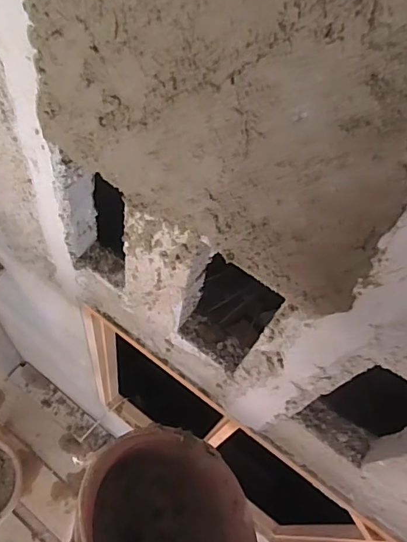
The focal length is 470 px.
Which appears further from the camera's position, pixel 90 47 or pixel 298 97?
pixel 90 47

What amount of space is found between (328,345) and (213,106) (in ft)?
1.281

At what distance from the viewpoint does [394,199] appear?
0.506m

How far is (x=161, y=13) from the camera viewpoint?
534mm

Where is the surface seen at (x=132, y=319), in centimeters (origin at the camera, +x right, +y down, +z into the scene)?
(-20.2, 13.8, 127.9)

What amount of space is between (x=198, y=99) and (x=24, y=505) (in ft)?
3.932

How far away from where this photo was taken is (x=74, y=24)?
2.012 feet

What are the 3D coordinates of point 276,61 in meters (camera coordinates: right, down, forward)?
(0.063, -0.192, 0.485)

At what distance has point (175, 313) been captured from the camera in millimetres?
1072

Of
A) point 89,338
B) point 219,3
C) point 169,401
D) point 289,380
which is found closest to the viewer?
point 219,3

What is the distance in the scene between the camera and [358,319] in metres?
0.659

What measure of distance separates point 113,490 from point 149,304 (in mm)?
590

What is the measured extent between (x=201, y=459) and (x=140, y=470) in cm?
8.3

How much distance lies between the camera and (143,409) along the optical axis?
8.457 ft

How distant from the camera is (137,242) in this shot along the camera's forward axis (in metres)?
0.939

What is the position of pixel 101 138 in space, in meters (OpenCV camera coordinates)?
(-0.160, -0.200, 0.732)

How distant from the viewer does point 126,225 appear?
924 millimetres

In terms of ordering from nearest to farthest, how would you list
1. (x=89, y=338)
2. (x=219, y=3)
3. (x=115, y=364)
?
(x=219, y=3) < (x=89, y=338) < (x=115, y=364)

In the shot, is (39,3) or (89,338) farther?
(89,338)

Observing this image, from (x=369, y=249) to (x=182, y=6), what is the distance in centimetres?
32.6

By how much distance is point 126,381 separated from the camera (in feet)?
8.268

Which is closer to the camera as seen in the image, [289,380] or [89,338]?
[289,380]

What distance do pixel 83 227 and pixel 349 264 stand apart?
73.3 cm
